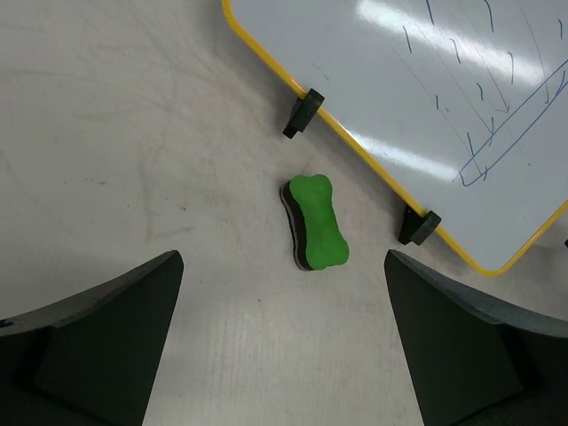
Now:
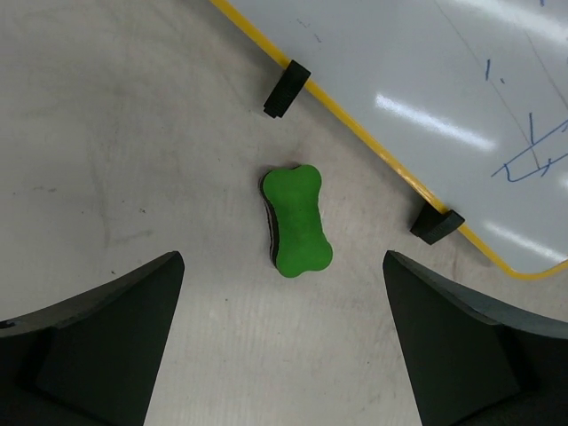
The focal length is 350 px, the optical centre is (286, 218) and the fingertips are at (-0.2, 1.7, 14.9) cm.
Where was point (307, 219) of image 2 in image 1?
[326, 218]
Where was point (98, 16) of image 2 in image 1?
[155, 56]
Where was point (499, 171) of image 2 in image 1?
[456, 178]
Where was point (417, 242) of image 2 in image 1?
[405, 249]
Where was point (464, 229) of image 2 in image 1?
[440, 230]
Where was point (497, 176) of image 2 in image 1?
[455, 181]
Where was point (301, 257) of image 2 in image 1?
[325, 251]
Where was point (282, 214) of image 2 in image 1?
[306, 211]
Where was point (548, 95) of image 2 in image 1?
[475, 120]
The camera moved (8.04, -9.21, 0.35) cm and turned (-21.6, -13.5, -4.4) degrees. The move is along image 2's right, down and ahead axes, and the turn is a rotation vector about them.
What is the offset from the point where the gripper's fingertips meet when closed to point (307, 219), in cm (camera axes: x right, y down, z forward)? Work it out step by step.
Same point in image 1: (326, 218)
Lens distortion: small
Without the rotation = (326, 218) rotated by (21.6, 13.5, 4.4) degrees = (427, 82)
Shift in y = 82 - 219 = -137 px
Pixels from centre = 82 - 218 = -136 px
Depth = (focal length × move down - pixels from centre × move ahead) / shift = (350 × (-9.21) - (-136) × 0.35) / (-137) = (-3223.5 - (-47.6)) / (-137) = -3175.9 / (-137) = 23.2 cm
Right of the camera = (x - centre x) × depth / focal length = (307 - 286) × 23.2 / 350 = 1.4 cm
Down from the camera = (y - centre y) × depth / focal length = (219 - 218) × 23.2 / 350 = 0.1 cm
From the fingertips = (right, down, depth) - fingertips = (1.4, 0.1, 23.2) - (-0.2, 1.7, 14.9) = (1.6, -1.6, 8.3) cm
Would the fingertips close on that exact spot? no
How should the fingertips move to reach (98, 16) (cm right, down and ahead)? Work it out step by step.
Same point in image 1: (155, 56)
Lens distortion: small
Without the rotation = (155, 56) rotated by (21.6, 13.5, 4.4) degrees = (240, -140)
Shift in y = -140 - 16 = -156 px
Pixels from centre = -140 - 218 = -358 px
Depth = (focal length × move down - pixels from centre × move ahead) / shift = (350 × (-9.21) - (-358) × 0.35) / (-156) = (-3223.5 - (-125.3)) / (-156) = -3098.2 / (-156) = 19.9 cm
Right of the camera ≈ -10.9 cm
Down from the camera ≈ -11.7 cm
From the fingertips = (right, down, depth) - fingertips = (-10.9, -11.7, 19.9) - (-0.2, 1.7, 14.9) = (-10.7, -13.4, 5.0) cm
Would the fingertips close on that exact spot? no
